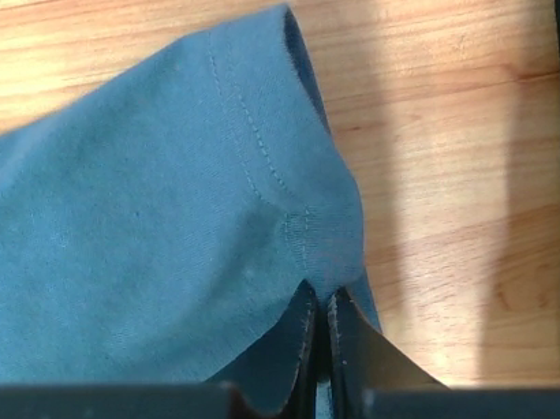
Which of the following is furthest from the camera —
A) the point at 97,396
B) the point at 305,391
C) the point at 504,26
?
the point at 504,26

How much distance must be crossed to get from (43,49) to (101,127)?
28 mm

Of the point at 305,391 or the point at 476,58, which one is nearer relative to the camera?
the point at 305,391

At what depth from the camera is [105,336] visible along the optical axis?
0.167 m

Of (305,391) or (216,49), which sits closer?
(305,391)

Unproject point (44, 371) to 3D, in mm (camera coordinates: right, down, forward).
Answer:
(-74, 51, 172)

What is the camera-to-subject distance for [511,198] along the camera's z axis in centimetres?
15.1

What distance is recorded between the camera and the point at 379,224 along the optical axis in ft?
0.511

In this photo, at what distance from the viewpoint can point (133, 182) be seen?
15.9 centimetres

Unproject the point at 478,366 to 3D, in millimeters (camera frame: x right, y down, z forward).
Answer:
(62, 49, 159)

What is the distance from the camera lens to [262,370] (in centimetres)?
8.3

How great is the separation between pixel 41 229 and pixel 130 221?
0.026m

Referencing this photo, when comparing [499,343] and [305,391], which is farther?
[499,343]

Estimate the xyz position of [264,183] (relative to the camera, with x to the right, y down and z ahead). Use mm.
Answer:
(-4, -7, 153)

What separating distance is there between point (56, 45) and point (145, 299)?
7.8 cm

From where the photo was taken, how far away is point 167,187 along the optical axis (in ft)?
0.519

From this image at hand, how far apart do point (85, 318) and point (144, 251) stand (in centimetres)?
2.9

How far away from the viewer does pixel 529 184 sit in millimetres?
150

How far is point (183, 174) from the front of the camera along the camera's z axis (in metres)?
0.157

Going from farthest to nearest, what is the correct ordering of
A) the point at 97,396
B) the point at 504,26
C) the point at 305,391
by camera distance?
the point at 504,26 → the point at 305,391 → the point at 97,396

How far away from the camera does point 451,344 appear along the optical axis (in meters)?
0.159

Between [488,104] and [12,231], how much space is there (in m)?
0.144
